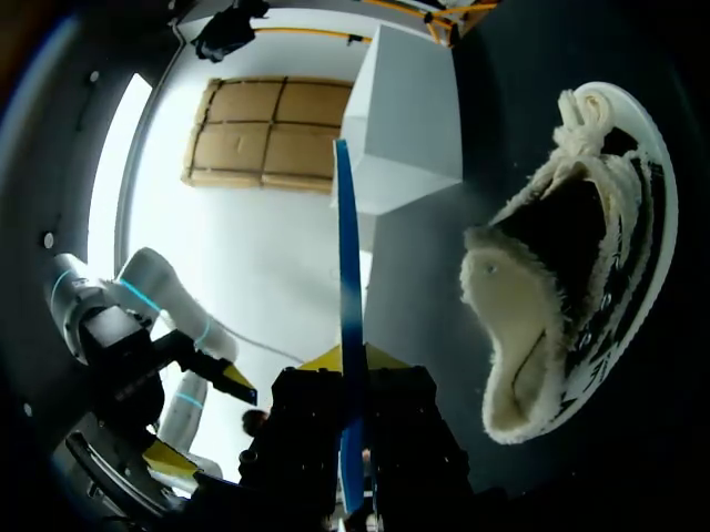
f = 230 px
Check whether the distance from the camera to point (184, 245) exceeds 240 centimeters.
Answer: No.
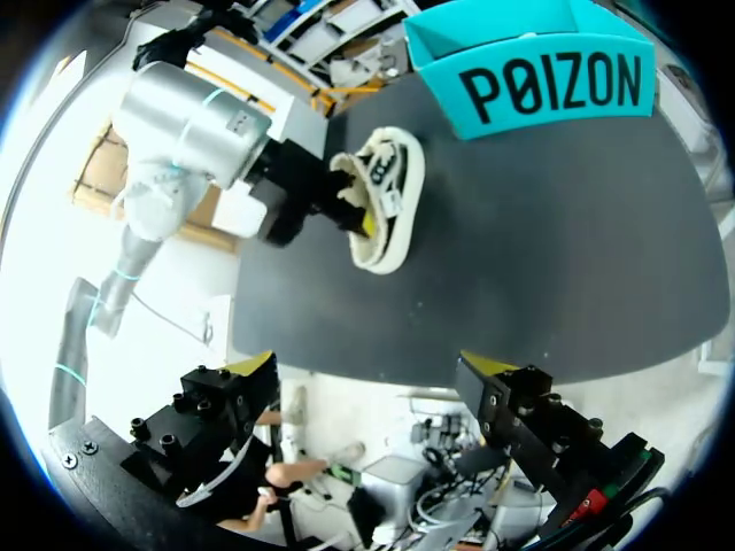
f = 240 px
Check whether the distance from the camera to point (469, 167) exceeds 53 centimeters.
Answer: No.
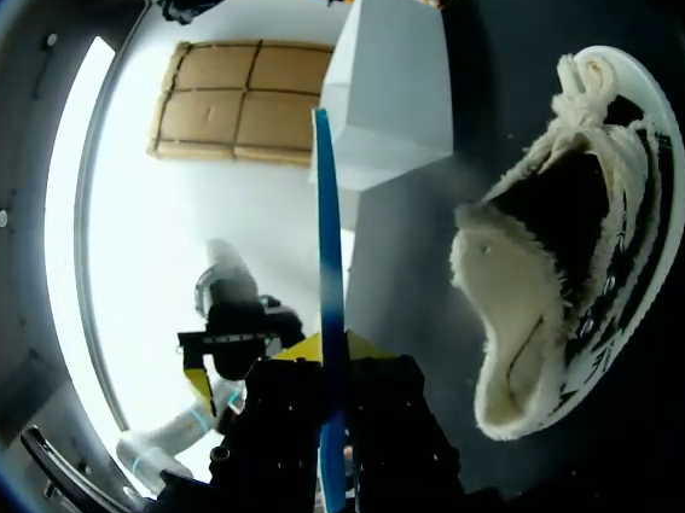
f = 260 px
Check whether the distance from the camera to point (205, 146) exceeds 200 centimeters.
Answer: No.
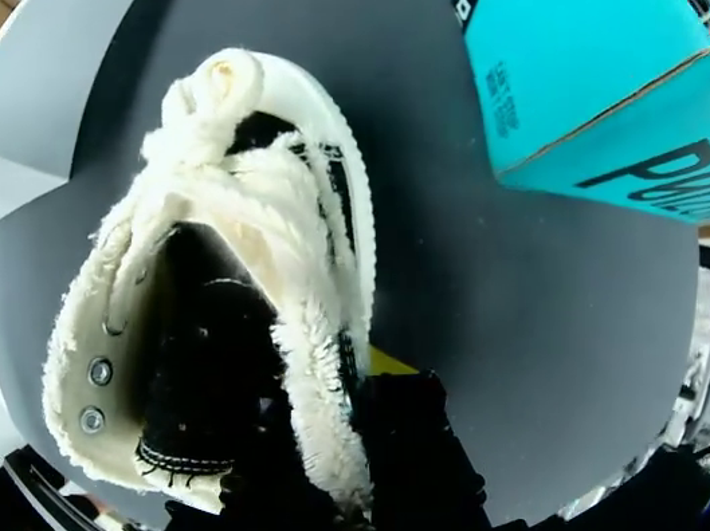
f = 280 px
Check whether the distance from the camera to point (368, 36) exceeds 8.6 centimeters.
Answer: Yes.
